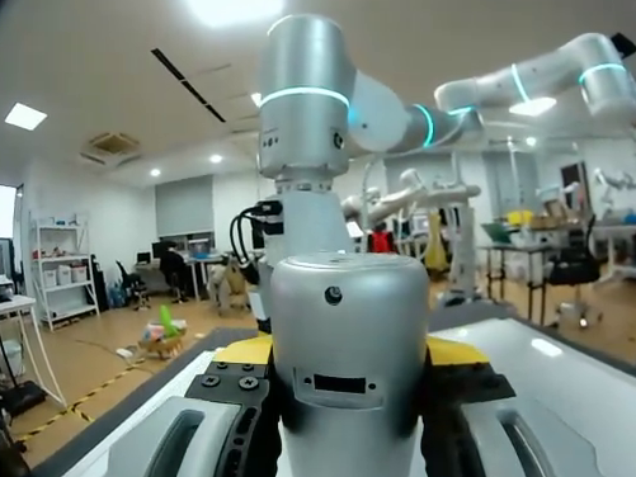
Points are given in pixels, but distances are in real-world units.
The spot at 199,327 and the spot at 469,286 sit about 2.89 metres from each other.
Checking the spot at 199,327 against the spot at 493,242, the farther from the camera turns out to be the spot at 199,327.
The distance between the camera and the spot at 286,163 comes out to 0.24 metres.
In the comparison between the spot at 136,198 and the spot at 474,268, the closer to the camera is the spot at 474,268.
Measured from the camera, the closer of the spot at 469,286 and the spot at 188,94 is the spot at 469,286.
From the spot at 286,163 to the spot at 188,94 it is 3.02 metres.
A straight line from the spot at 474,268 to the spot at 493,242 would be 0.34 metres long.
